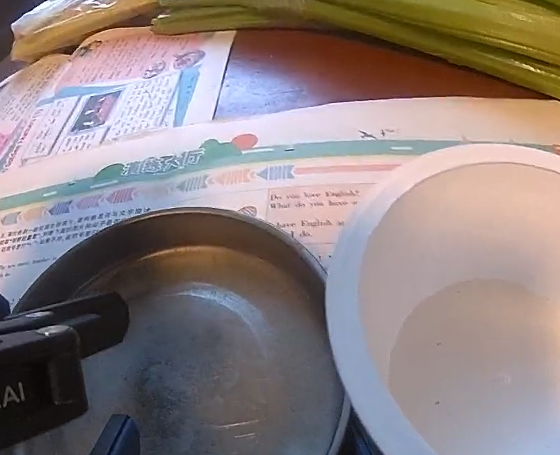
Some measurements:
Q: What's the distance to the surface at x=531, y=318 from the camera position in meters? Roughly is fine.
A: About 0.13 m
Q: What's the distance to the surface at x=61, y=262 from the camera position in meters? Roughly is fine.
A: About 0.16 m
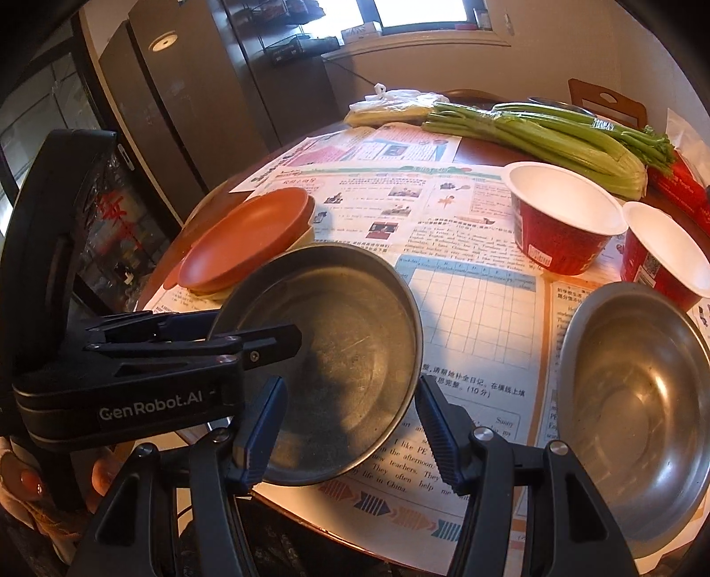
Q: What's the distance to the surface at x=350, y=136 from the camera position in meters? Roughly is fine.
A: About 0.47 m
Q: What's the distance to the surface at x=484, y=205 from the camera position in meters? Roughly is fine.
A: About 0.23 m
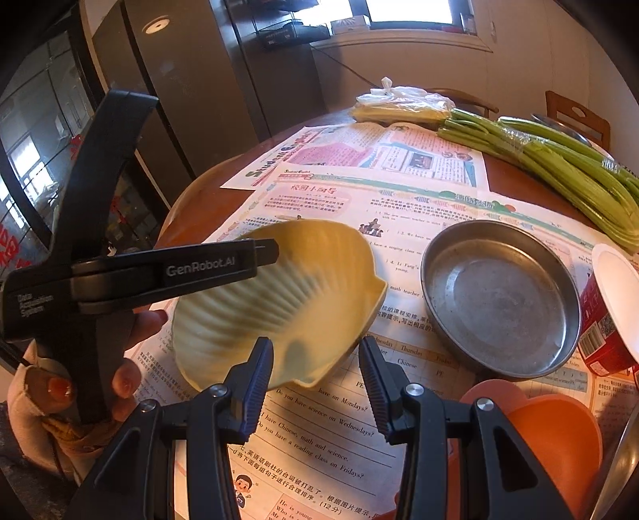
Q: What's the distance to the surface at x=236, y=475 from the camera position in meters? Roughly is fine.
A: About 0.11 m
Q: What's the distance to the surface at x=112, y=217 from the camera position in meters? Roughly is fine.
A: About 1.12 m
